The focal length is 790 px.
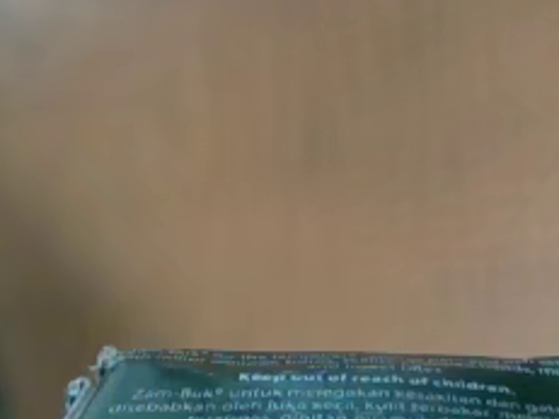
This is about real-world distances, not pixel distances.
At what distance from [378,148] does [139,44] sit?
113mm

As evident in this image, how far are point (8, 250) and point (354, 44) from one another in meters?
0.26

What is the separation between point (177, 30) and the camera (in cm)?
27.6

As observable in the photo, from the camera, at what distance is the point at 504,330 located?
208 mm

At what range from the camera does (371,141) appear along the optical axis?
22.6 cm

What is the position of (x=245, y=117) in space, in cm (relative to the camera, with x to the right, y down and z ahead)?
(-1.0, -3.0, 26.2)

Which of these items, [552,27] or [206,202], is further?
[206,202]

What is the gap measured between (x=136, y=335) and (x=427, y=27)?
0.20 metres

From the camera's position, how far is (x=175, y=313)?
1.051 ft

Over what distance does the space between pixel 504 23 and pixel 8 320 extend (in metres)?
0.34

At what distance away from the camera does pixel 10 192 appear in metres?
0.40

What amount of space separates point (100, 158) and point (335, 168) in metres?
0.13

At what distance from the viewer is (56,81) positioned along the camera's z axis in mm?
340

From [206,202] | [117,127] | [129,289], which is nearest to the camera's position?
[206,202]

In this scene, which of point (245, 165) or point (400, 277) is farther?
point (245, 165)

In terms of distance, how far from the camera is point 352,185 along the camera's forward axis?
0.774ft

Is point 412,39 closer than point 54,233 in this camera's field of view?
Yes

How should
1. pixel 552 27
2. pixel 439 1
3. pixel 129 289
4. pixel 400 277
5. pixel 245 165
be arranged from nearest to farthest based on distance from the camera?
pixel 552 27 < pixel 439 1 < pixel 400 277 < pixel 245 165 < pixel 129 289

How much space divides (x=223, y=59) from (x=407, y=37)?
74mm

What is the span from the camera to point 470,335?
0.22 m

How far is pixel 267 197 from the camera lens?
264mm

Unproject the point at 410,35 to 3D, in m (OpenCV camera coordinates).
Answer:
(0.035, -0.046, 0.208)

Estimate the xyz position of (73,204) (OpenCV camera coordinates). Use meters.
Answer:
(-0.090, -0.002, 0.357)
